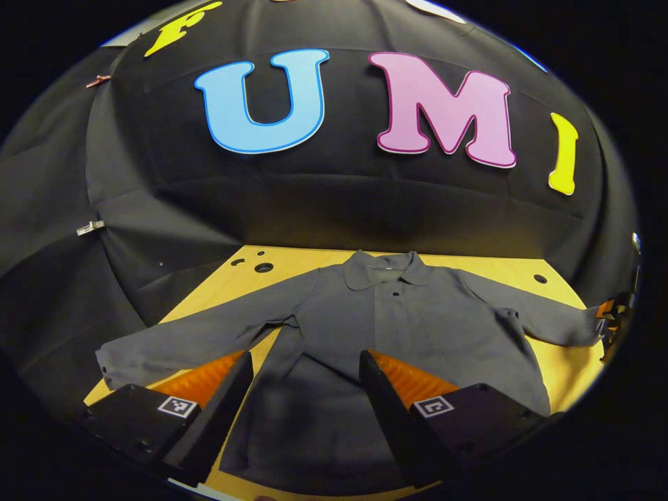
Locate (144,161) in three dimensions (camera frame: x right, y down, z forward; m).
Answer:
(-0.582, -0.333, 0.455)

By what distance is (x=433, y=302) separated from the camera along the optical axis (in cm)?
42.8

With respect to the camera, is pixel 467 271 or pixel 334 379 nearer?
pixel 334 379

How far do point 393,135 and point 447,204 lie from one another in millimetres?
236

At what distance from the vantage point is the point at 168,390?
6.7 cm

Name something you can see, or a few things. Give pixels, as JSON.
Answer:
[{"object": "desk", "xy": [564, 369]}]

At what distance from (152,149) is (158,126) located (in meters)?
0.09

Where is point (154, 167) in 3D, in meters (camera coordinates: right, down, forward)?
(-0.540, -0.302, 0.476)

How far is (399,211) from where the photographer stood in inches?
21.30

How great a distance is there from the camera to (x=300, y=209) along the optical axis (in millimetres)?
571

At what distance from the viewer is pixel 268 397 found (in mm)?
228

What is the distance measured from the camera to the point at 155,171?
0.48m

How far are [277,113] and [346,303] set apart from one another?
0.49 meters

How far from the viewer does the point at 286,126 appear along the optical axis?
1.344 ft

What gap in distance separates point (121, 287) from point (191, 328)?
46.2 centimetres

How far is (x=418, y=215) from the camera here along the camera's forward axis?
54.2 cm

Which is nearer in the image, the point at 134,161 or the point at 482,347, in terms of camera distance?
the point at 482,347

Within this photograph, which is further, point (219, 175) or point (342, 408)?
point (219, 175)
